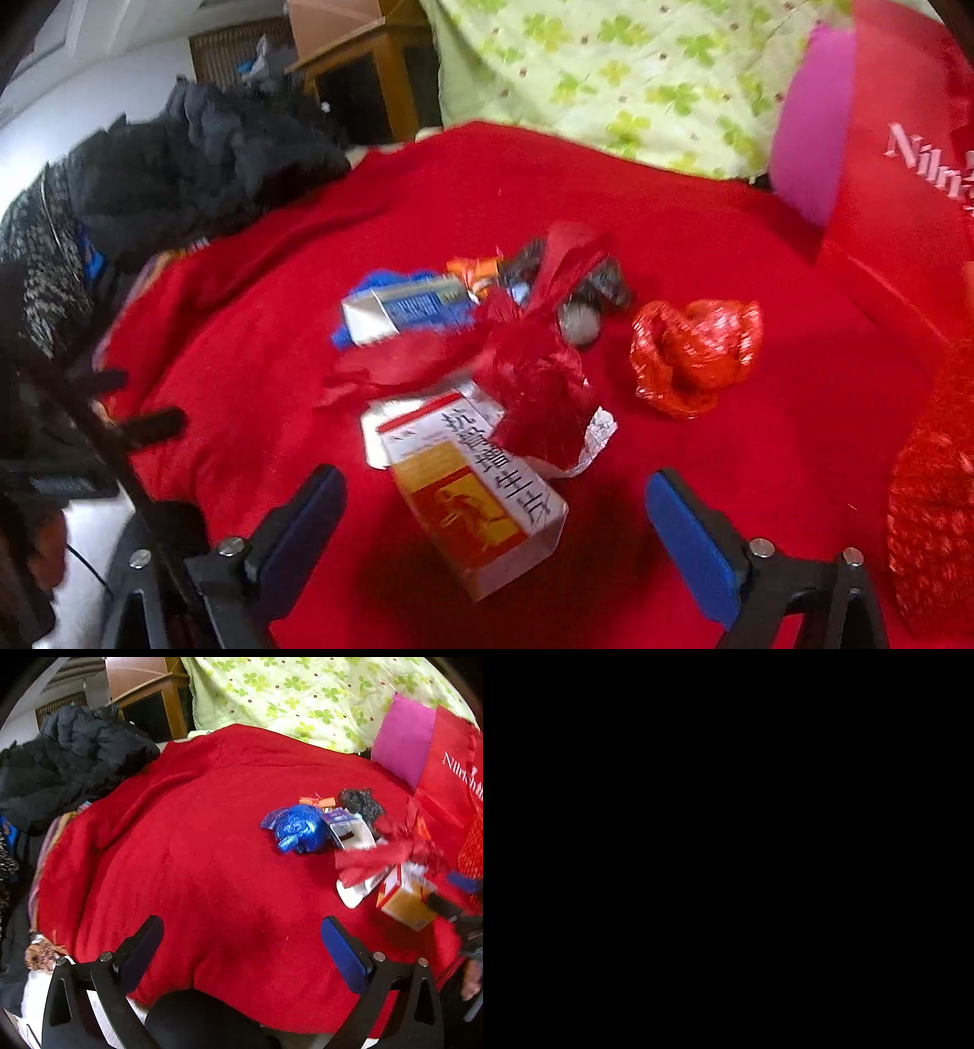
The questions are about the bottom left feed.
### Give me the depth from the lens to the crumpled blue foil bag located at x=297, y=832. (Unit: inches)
The crumpled blue foil bag located at x=297, y=832 sits about 9.1 inches away.

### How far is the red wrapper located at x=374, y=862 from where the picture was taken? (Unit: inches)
Around 6.1 inches.

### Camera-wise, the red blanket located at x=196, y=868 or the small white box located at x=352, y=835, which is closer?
The closer one is the small white box.

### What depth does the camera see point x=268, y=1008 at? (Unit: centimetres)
It's roughly 15.2 centimetres from the lens.

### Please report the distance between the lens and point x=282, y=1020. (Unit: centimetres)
Roughly 14.0 centimetres from the viewpoint.

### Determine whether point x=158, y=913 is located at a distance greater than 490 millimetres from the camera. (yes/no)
no

